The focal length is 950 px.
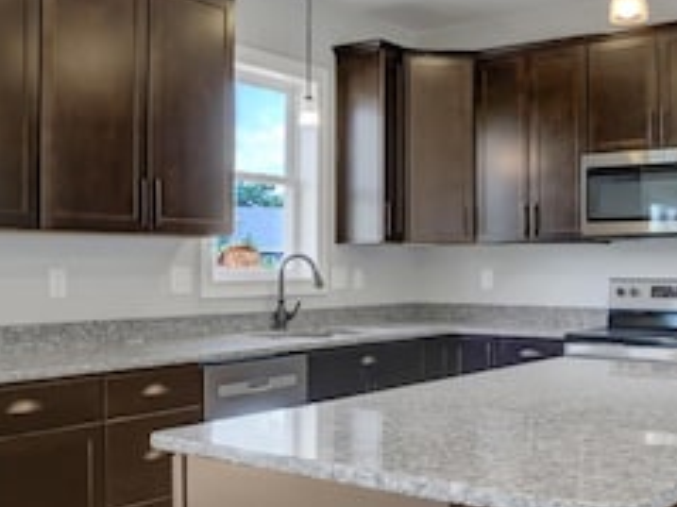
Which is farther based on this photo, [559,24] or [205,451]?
[559,24]

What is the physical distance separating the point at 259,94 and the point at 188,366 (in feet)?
6.03

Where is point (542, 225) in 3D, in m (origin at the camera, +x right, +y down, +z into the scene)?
(1.07, -0.15, 4.92)

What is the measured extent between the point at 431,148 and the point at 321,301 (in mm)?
1023

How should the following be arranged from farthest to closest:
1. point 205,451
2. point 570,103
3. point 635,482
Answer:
point 570,103, point 205,451, point 635,482

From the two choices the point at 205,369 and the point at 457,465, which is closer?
the point at 457,465

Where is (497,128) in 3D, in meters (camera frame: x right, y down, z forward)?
(0.86, -0.67, 5.08)

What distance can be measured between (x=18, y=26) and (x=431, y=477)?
8.12 feet

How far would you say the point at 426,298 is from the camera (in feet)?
19.0

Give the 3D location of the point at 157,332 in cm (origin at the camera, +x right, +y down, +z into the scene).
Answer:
(-78, 35, 416)

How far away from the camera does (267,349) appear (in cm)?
377

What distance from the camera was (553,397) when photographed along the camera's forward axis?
2.23m

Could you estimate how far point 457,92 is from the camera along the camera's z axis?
5.14m

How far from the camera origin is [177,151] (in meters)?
3.83

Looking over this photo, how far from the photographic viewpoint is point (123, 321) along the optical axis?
4029mm

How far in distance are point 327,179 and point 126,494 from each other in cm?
233

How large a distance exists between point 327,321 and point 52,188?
204cm

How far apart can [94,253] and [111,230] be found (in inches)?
14.8

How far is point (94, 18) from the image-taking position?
350cm

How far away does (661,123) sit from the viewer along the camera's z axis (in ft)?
14.8

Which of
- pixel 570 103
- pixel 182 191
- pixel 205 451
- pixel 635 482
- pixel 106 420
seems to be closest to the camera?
pixel 635 482

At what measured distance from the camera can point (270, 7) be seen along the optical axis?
189 inches

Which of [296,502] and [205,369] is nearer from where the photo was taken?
[296,502]
